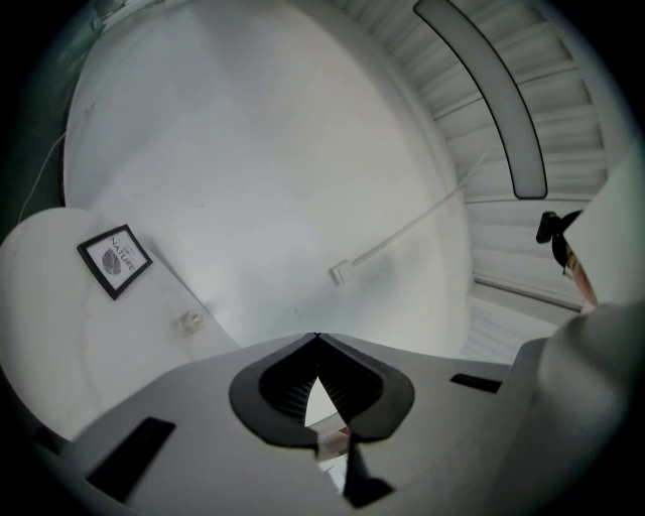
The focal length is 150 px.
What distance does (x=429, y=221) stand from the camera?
0.932 meters

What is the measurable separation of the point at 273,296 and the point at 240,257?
23.0 cm

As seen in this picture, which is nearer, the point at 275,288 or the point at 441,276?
the point at 275,288

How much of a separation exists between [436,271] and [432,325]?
1.599 feet

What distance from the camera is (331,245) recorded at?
0.719 m

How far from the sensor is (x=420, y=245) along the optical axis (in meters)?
0.916

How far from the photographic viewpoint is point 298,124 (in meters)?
0.607

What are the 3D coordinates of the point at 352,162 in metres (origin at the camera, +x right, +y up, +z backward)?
(0.153, 0.494, -0.701)

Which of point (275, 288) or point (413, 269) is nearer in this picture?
point (275, 288)

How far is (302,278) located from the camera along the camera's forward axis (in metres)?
0.696

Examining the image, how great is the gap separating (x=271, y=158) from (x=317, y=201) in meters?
0.293

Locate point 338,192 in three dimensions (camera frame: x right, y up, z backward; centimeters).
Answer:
(7.5, 31.8, -70.1)

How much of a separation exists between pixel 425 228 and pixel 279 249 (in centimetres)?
95.5

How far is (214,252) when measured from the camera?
58.1 centimetres

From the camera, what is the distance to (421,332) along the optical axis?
104.4 cm

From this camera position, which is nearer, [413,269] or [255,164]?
[255,164]

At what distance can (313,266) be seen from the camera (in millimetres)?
705
